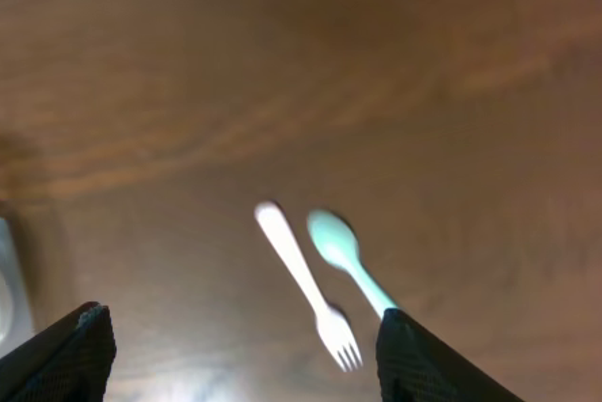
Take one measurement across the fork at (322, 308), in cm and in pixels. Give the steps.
True size ≈ 16.4 cm
Edges: (265, 202), (355, 368)
Apparent size = √((355 − 265)² + (368 − 202)²) = 189 px
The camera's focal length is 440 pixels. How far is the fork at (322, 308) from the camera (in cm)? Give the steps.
Distance from the camera = focal length × true size / apparent size = 440 × 16.4 / 189 = 38.2 cm
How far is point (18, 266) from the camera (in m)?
0.399
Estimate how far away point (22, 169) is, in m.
0.406
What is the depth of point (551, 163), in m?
0.384
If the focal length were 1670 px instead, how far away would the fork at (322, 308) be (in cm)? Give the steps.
Distance from the camera = focal length × true size / apparent size = 1670 × 16.4 / 189 = 144.9 cm
